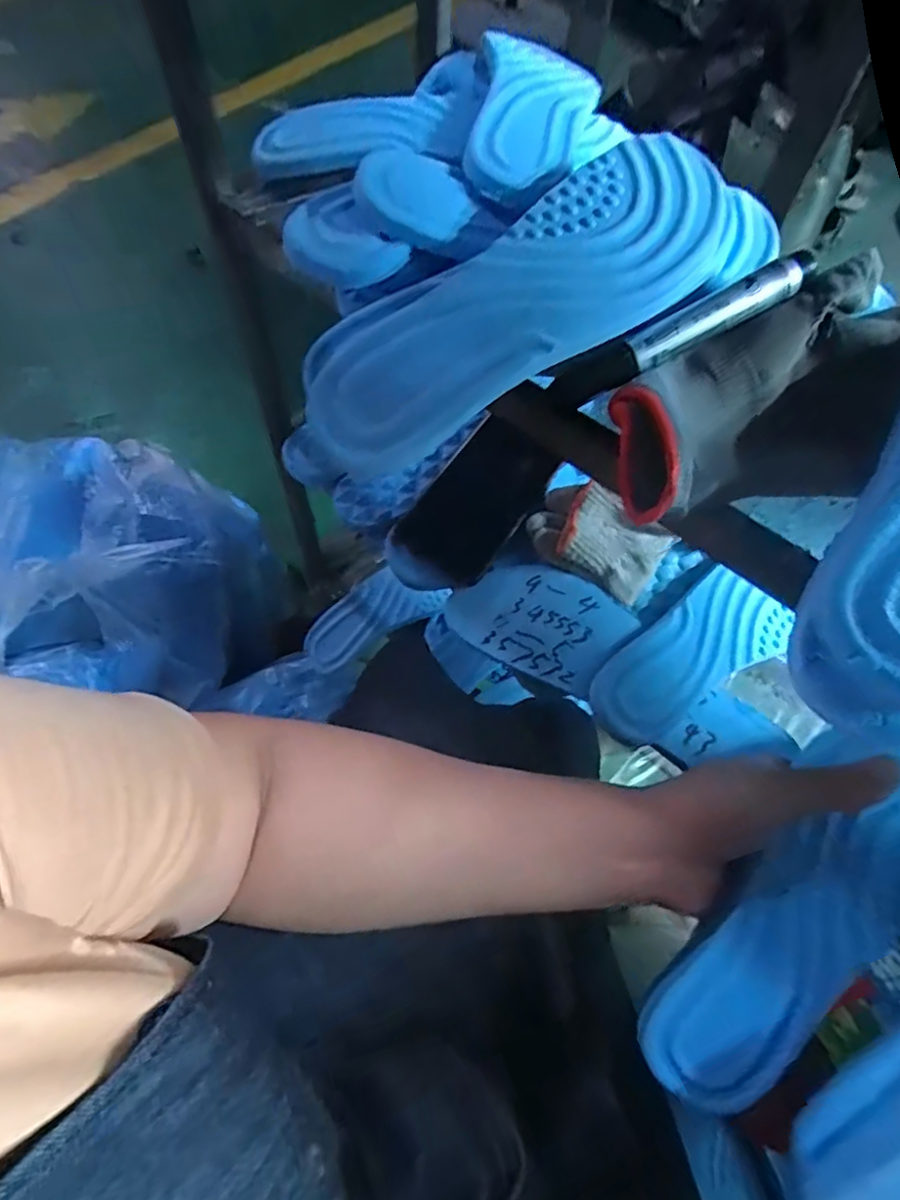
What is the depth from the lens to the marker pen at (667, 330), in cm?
27.4
